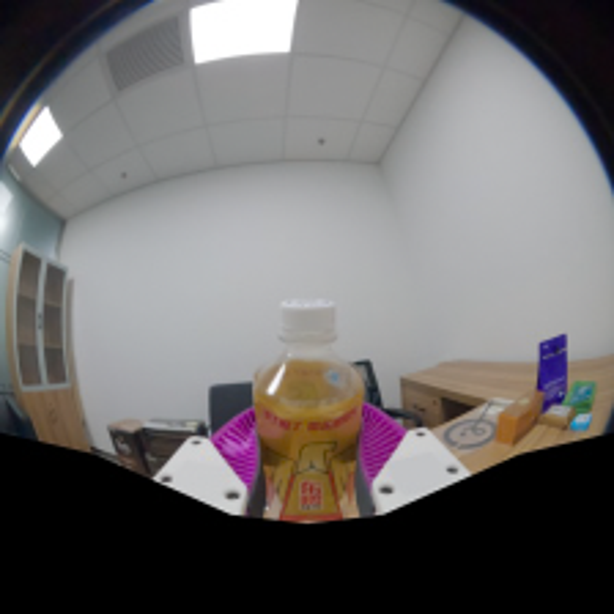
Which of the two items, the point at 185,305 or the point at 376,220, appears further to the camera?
the point at 376,220

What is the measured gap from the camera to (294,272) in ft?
5.52

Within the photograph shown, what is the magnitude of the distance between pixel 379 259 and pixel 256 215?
1012 millimetres

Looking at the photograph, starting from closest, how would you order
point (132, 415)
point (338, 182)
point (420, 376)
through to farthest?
point (420, 376), point (132, 415), point (338, 182)

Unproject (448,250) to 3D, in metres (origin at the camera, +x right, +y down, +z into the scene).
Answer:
(0.907, -0.356, 1.338)

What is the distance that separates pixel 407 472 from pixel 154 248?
2016 millimetres

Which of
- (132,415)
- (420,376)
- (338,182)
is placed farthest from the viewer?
(338,182)

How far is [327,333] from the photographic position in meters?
0.10

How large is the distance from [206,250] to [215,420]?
1168 millimetres

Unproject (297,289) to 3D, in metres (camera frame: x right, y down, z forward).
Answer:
(-0.077, -0.115, 1.666)

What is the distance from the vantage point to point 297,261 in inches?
66.81

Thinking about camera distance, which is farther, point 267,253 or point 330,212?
point 330,212

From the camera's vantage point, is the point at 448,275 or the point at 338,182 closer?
the point at 448,275

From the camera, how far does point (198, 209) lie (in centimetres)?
166.2

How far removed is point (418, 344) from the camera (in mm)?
1721

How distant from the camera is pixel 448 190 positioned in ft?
3.89

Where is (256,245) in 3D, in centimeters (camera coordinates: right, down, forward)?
(-37.9, -43.8, 167.6)

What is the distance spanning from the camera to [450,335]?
142.2 cm

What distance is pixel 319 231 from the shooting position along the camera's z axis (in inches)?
69.27

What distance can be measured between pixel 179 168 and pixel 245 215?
80.6cm

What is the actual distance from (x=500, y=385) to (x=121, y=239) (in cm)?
265.2

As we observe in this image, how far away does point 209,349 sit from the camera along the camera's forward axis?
151.6 cm

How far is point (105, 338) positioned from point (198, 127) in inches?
70.10
